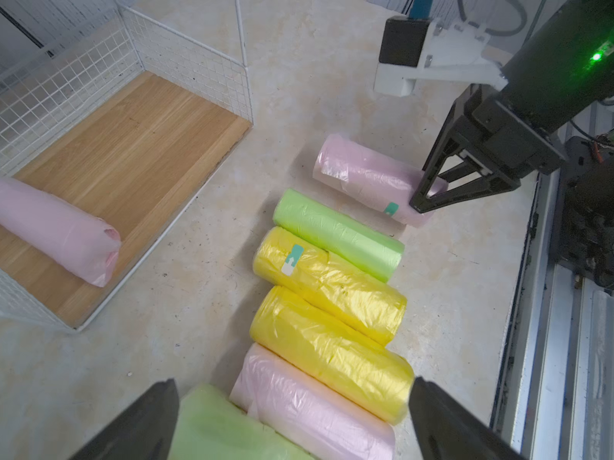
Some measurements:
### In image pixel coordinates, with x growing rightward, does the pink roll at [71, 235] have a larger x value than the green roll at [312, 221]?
No.

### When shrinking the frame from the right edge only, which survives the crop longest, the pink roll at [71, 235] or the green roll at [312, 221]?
The pink roll.

